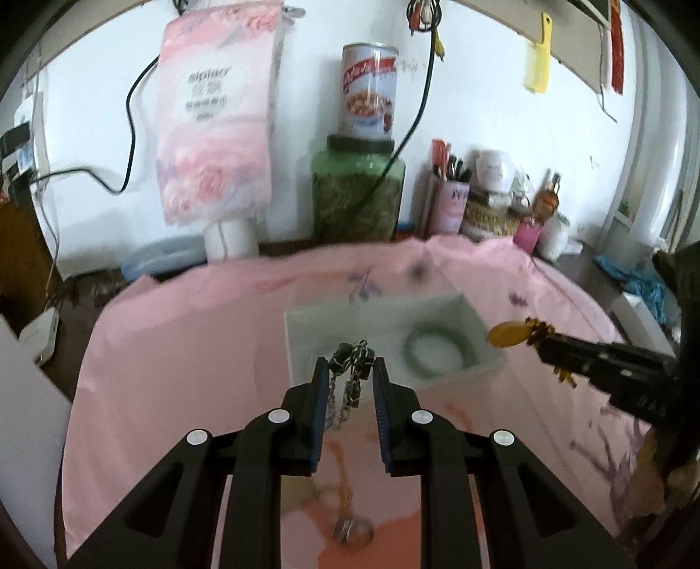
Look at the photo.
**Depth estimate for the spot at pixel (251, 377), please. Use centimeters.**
22.4 centimeters or so.

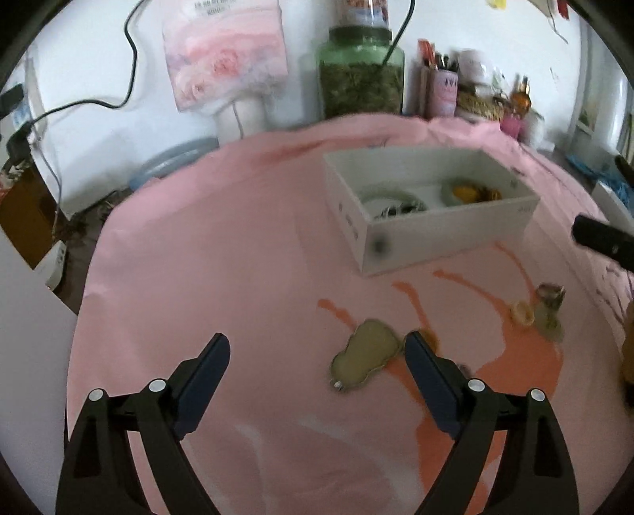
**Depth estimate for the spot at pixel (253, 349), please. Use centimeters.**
13.3 centimeters or so.

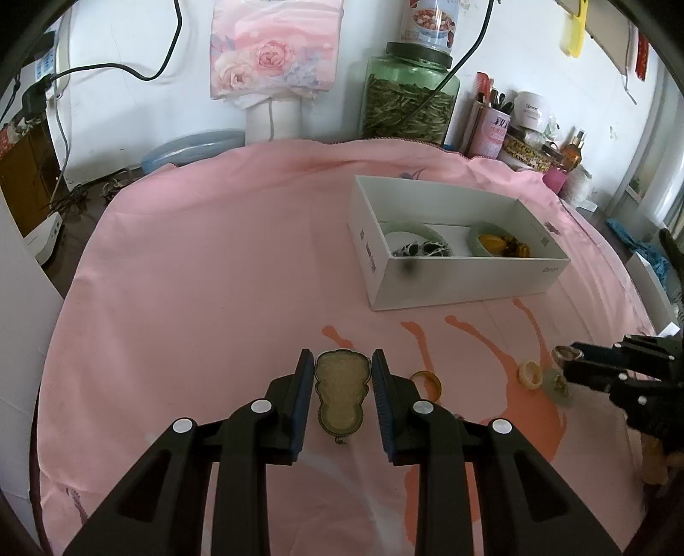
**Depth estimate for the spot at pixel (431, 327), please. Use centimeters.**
16.6 centimeters or so.

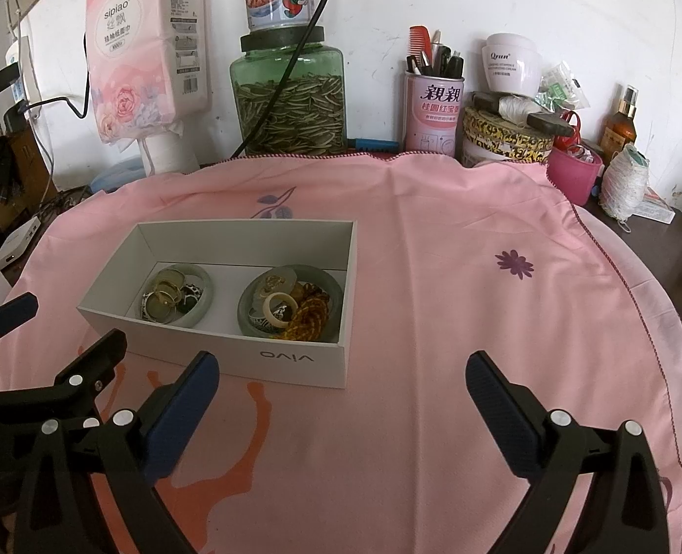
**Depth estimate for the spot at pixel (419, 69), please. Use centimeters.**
24.4 centimeters or so.

